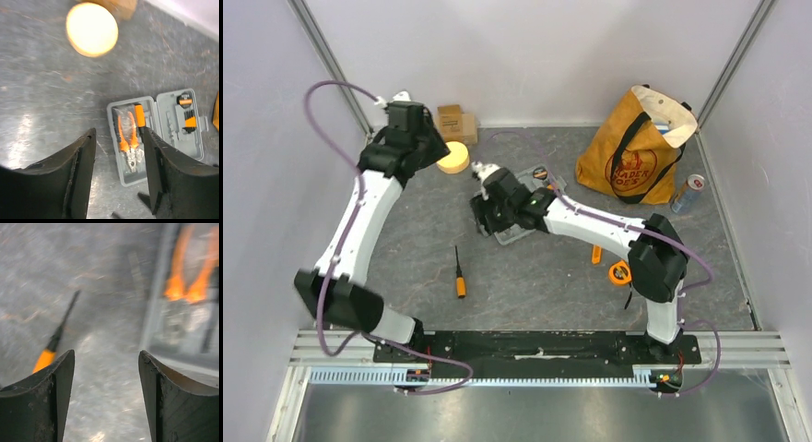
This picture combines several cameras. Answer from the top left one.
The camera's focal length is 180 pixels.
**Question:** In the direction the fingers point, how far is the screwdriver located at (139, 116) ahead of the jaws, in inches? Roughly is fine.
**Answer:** 7 in.

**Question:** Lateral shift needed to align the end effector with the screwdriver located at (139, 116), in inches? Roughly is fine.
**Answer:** Right by 2 in.

